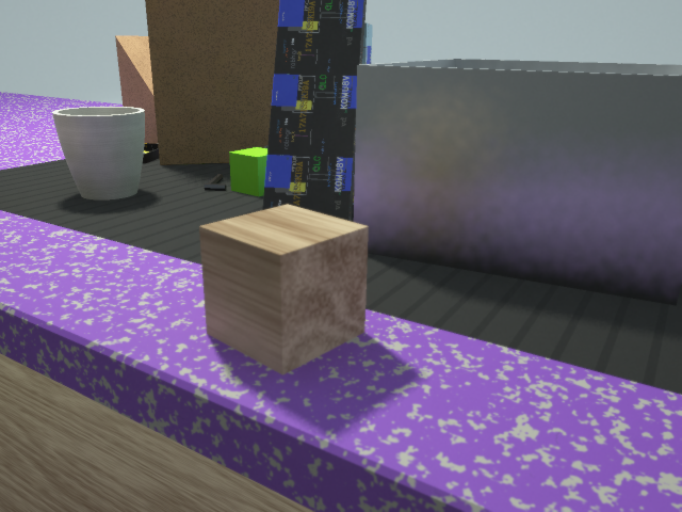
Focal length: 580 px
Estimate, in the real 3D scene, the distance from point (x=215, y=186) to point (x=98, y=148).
4 inches
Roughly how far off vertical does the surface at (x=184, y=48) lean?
0 degrees
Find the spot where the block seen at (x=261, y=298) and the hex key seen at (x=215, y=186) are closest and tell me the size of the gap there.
9 inches
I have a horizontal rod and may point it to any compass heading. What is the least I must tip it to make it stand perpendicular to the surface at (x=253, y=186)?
0 degrees
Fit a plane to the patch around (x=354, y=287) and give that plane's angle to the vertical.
0 degrees
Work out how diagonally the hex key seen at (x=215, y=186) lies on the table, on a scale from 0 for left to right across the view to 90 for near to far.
87 degrees
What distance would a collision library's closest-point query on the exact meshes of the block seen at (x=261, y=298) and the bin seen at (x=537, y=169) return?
3 inches
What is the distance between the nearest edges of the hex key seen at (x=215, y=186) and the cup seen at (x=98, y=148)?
2 inches
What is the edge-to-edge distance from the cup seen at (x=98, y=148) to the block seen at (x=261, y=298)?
9 inches
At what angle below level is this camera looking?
20 degrees
